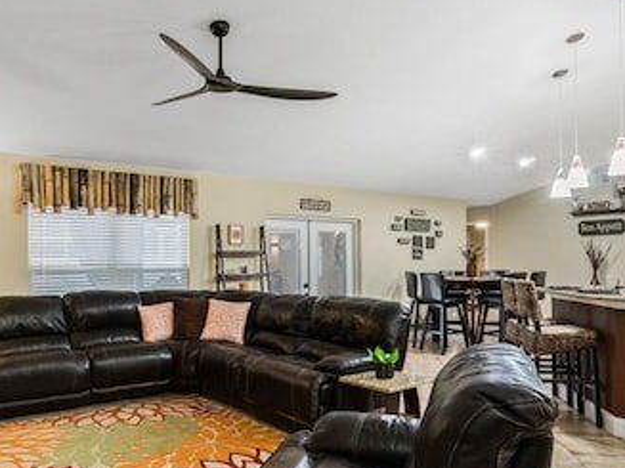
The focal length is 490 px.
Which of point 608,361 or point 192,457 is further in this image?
point 608,361

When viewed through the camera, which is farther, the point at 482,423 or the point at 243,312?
the point at 243,312

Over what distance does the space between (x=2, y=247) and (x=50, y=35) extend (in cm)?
255

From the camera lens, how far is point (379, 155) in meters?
6.54

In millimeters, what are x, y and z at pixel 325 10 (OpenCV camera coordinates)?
(68, -1499, 3441)

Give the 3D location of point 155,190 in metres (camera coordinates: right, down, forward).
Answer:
(-1.87, -0.50, 5.69)

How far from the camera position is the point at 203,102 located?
4492 millimetres

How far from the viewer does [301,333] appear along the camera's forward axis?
14.7ft

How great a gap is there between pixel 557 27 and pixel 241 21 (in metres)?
2.53

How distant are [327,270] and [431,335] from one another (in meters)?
2.04

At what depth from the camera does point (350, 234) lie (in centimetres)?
793

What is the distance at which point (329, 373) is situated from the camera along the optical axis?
3476 millimetres

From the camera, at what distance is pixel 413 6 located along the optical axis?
3546 mm

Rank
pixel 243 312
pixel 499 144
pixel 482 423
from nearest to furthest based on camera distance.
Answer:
1. pixel 482 423
2. pixel 243 312
3. pixel 499 144

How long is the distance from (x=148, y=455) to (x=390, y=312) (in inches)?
82.6

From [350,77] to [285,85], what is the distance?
1.89 ft

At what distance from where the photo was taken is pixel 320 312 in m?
4.38

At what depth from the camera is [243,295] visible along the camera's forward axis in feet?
17.0

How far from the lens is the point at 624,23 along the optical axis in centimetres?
429

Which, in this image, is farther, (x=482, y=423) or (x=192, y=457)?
(x=192, y=457)

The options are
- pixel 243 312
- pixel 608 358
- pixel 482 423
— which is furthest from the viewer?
pixel 243 312

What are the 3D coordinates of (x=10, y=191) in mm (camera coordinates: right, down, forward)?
(-3100, -421, 4811)

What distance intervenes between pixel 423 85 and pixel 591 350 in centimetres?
268
